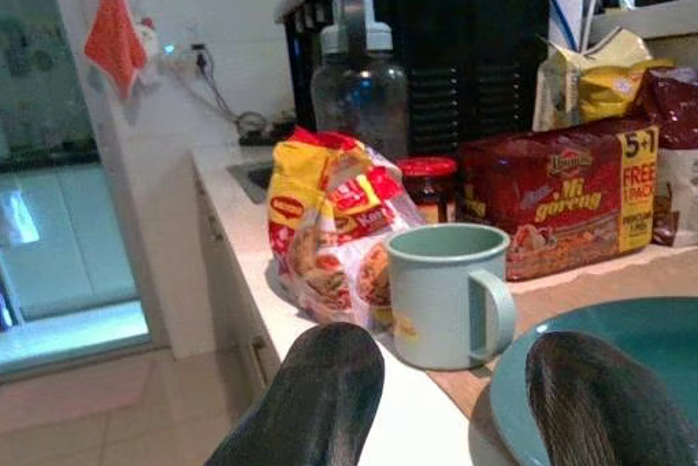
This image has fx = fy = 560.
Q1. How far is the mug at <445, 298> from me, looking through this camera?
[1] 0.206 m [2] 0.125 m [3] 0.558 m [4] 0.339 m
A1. 4

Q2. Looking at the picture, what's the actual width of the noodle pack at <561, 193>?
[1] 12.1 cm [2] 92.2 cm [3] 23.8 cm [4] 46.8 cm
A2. 1

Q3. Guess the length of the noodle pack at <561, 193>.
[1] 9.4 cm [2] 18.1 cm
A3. 2

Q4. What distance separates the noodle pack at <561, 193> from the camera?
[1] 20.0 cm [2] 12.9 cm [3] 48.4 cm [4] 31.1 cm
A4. 3

